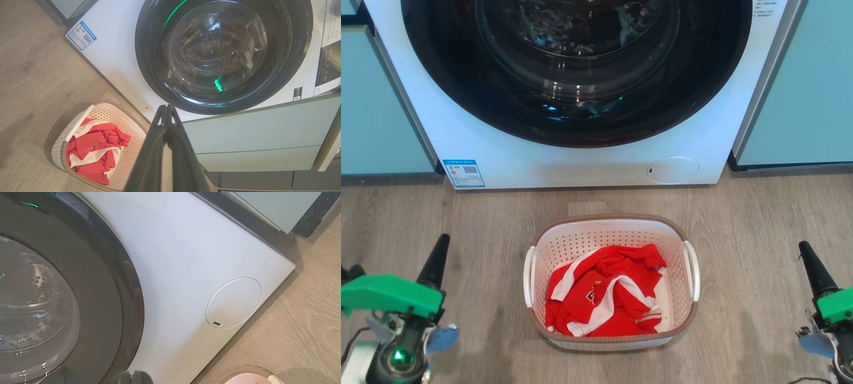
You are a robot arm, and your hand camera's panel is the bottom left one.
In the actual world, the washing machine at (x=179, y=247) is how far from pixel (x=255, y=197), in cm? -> I'd say 13.5 centimeters.
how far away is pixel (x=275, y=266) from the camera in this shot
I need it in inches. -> I'd estimate 21.8 inches.
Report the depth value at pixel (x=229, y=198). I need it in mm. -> About 482 millimeters from the camera.
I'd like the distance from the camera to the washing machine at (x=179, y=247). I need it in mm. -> Somewhere near 476 millimeters.
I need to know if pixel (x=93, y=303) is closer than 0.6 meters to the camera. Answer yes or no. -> Yes
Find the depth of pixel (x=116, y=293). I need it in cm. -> Roughly 43.8 centimeters from the viewpoint.
